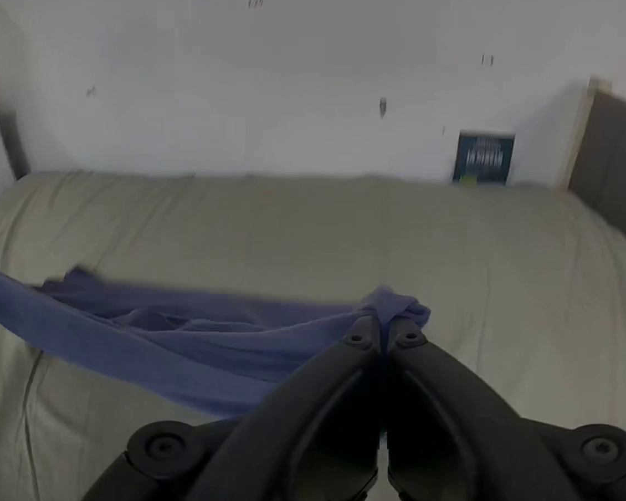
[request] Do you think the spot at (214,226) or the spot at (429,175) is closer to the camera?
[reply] the spot at (214,226)
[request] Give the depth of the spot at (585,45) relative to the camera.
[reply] roughly 504 mm
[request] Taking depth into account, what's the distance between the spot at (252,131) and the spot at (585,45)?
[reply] roughly 1017 mm
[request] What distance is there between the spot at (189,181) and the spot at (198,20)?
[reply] roughly 449 mm
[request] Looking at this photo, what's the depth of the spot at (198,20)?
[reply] roughly 675 mm
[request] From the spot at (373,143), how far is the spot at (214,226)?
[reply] roughly 484 mm
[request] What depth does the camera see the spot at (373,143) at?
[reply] roughly 834 mm
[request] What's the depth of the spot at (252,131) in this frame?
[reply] roughly 864 mm
